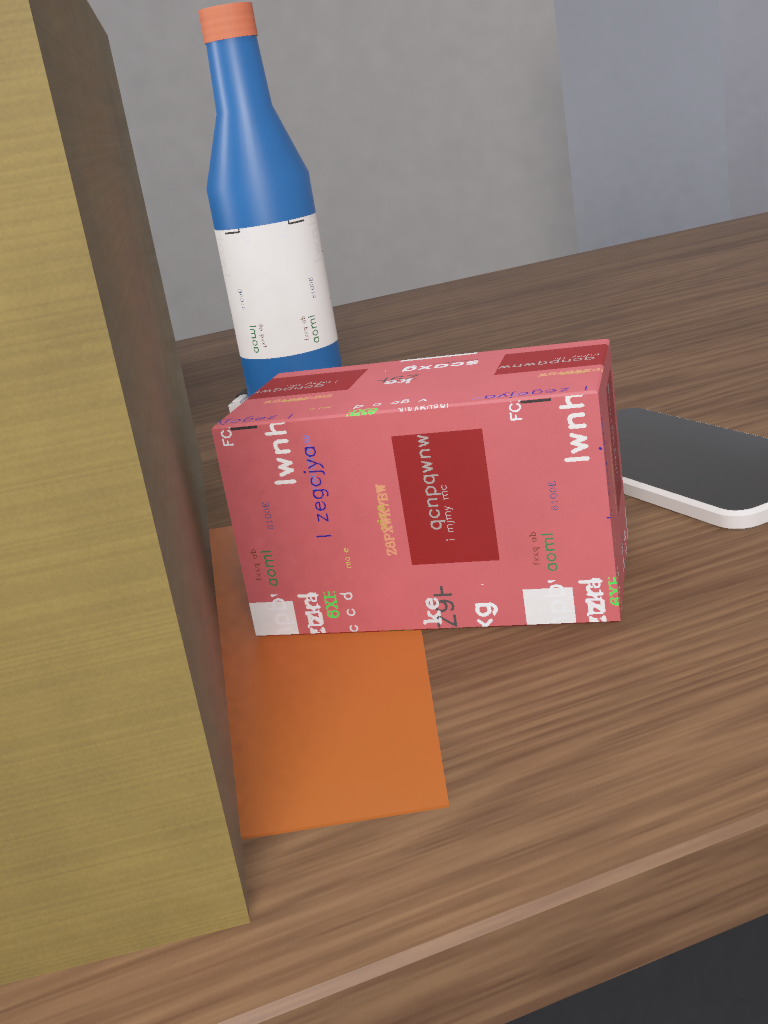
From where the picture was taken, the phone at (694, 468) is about forty-seven centimetres away.
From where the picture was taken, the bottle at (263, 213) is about sixty-four centimetres away.
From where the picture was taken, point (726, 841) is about twenty-seven centimetres away.
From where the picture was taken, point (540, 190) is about three hundred thirty-seven centimetres away.
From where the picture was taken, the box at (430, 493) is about thirty-seven centimetres away.
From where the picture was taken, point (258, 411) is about thirty-nine centimetres away.
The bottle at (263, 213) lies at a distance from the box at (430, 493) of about thirty-three centimetres.
